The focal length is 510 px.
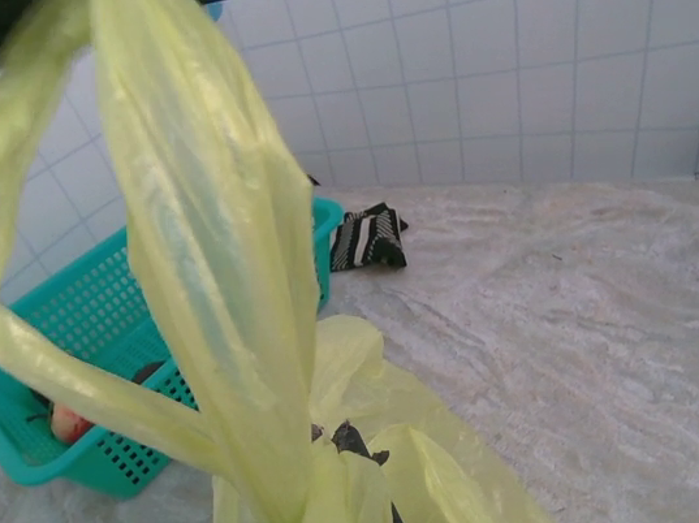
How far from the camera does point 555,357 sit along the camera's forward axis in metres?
0.428

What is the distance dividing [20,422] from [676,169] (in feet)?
2.521

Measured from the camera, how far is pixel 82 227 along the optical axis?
2.025 feet

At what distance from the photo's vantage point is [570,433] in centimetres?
37.1

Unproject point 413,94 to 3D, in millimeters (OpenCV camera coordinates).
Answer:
(86, -228, 711)

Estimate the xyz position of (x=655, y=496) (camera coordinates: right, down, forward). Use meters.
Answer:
(0.193, 0.149, 0.324)

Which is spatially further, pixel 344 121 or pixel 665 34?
pixel 344 121

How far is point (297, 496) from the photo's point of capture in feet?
0.233

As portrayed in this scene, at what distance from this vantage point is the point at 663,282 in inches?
18.22

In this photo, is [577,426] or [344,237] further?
[344,237]

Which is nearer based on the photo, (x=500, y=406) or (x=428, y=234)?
(x=500, y=406)

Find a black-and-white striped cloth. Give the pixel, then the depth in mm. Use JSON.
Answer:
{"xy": [370, 240], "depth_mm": 594}

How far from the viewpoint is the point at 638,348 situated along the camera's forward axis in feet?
1.363

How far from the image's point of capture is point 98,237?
2.088 ft

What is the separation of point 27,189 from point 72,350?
18.8 centimetres

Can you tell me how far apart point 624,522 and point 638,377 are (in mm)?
117

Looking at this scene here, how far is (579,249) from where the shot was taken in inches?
20.67

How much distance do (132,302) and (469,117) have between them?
1.627ft

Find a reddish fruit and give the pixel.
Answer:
(70,422)
